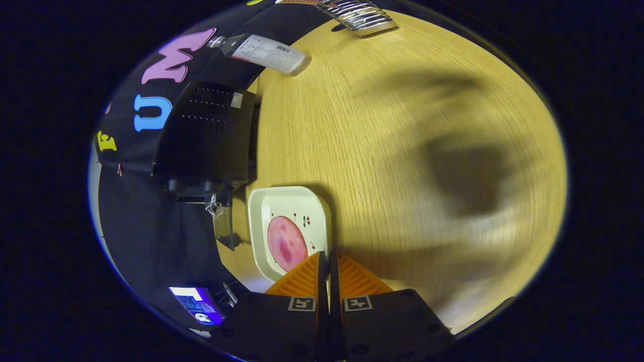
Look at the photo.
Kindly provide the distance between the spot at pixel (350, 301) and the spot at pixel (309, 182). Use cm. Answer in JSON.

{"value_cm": 13.8}

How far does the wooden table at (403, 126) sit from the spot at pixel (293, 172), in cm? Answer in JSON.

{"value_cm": 13.8}

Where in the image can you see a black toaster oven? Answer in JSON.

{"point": [209, 136]}

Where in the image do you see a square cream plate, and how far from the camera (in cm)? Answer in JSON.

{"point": [289, 201], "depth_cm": 19.2}

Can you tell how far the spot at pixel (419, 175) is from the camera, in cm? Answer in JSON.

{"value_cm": 9.9}

